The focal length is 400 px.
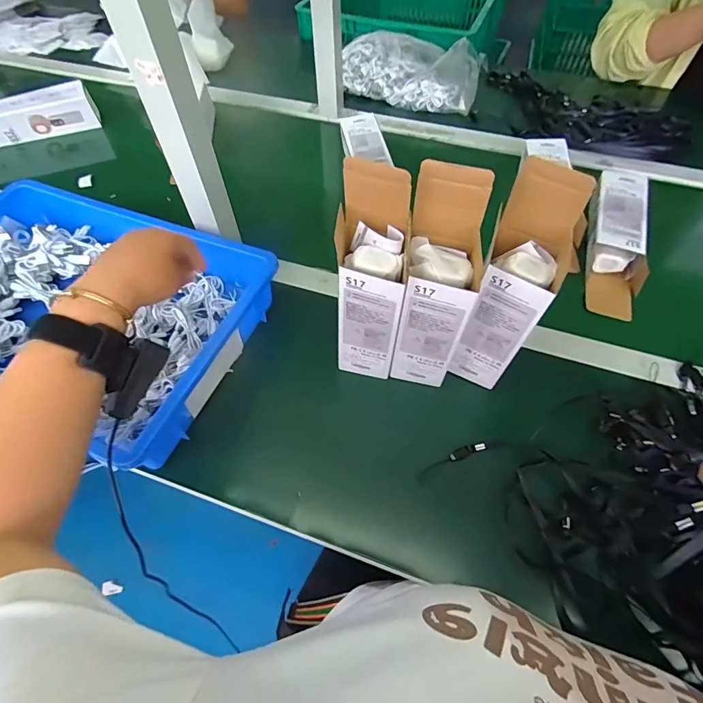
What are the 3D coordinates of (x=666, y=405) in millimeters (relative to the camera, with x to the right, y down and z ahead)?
(364, 63, 465)

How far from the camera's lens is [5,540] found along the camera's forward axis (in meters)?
0.234

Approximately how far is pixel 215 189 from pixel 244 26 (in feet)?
3.394

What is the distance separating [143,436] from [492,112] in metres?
0.865

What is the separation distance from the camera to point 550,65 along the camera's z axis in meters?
1.461

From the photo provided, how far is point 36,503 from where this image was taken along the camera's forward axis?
25.1 cm

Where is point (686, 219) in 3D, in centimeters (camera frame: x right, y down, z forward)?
(69.9, -27.5, 84.0)

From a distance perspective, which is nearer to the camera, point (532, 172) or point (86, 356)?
point (86, 356)

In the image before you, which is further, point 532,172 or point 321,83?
point 321,83

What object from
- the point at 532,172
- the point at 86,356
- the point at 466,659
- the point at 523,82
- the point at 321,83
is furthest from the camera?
the point at 523,82

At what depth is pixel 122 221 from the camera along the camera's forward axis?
1.903ft

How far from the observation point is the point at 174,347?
1.645 ft

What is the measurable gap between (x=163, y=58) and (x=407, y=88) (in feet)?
1.952

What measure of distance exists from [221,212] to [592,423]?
523 millimetres

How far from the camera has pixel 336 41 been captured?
726 mm

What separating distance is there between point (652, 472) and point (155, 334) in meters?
0.592

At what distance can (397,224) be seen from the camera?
1.195ft

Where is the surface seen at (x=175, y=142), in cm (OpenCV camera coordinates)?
(-19.3, -22.9, 44.2)

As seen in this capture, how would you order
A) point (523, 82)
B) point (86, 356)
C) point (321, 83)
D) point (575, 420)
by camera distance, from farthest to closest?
point (523, 82) → point (321, 83) → point (575, 420) → point (86, 356)

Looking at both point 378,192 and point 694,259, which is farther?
point 694,259

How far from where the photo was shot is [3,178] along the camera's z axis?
0.831m

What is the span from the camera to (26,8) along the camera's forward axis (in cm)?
116.0

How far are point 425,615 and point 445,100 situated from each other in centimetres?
89.7
